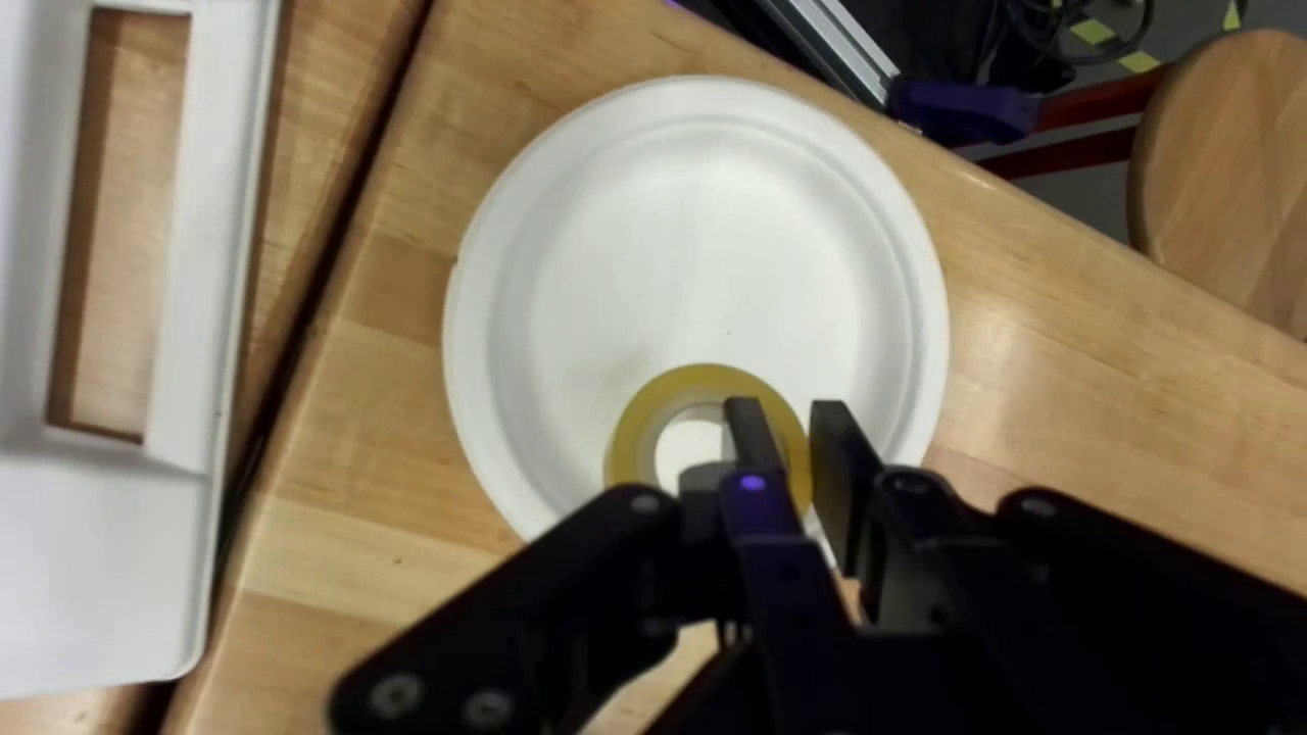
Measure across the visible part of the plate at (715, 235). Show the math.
Actual size ≈ 15.0 cm
Edges: (441, 339), (931, 243)
Size in the image = √((931 − 441)² + (339 − 243)²) = 499 px
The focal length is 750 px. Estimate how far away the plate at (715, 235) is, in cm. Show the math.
Distance from the camera = focal length × actual size ÷ size in the image = 750 × 15.0 ÷ 499 = 22.5 cm
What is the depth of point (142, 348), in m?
0.19
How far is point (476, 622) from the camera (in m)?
0.09
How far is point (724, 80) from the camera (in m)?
0.21
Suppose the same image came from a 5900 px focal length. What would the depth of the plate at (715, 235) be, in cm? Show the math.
Distance from the camera = focal length × actual size ÷ size in the image = 5900 × 15.0 ÷ 499 = 177.4 cm
